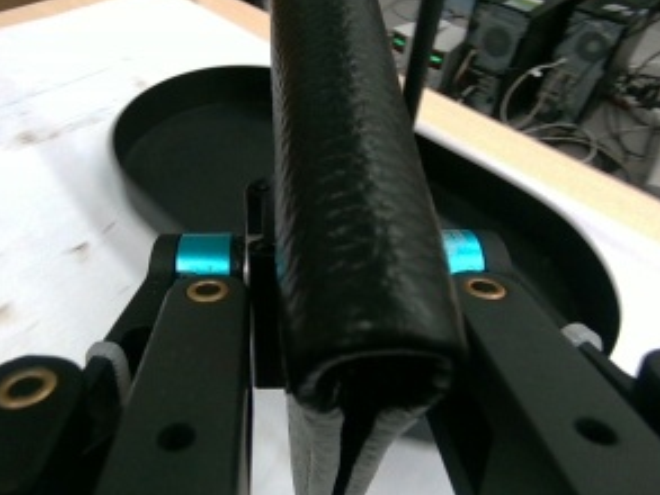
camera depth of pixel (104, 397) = 6.4 centimetres.
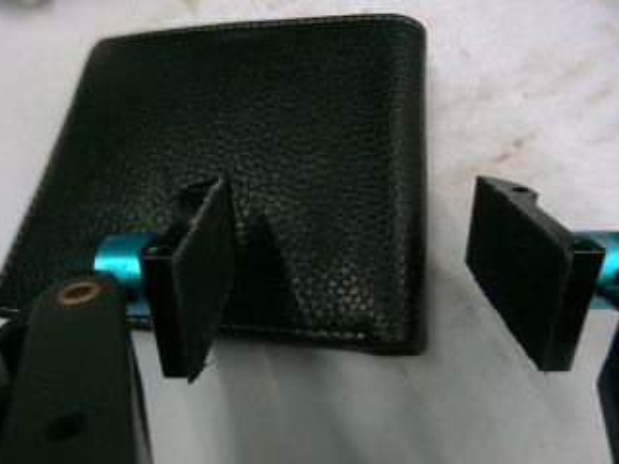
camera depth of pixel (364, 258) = 10.4 centimetres.
